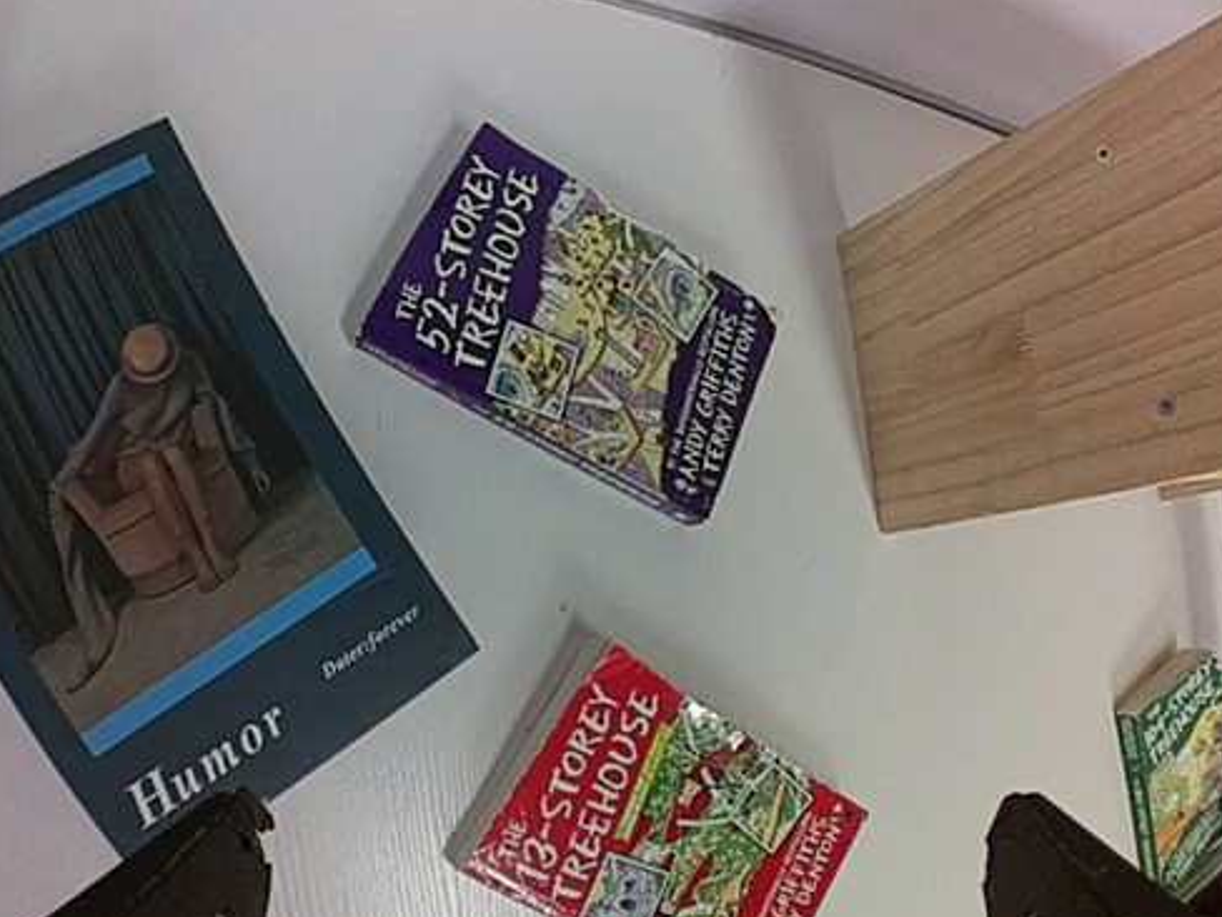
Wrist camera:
- If you scanned the image starting at its left edge, which would you reach last, the purple Treehouse book located at (532, 304) or the blue Humor book located at (196, 600)?
- The purple Treehouse book
- If sunlight bounced off a mirror at the purple Treehouse book located at (532, 304) and landed on the blue Humor book located at (196, 600), which way in the frame would the reflected light travel, right or left?
- Left
